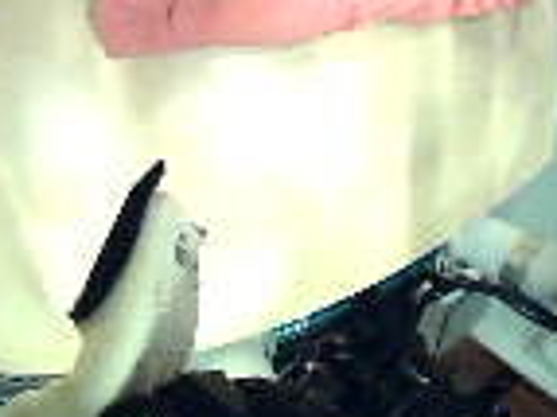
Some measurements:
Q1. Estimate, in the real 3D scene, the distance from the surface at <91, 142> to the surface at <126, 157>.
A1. 2.7 cm

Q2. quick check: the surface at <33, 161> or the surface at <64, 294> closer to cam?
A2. the surface at <33, 161>

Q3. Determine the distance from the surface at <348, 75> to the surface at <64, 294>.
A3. 31.1 cm

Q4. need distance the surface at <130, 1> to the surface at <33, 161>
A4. 14.2 cm

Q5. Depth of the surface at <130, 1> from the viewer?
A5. 9.2 cm

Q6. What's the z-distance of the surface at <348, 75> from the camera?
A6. 23.0 cm

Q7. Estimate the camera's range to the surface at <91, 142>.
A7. 17.6 cm

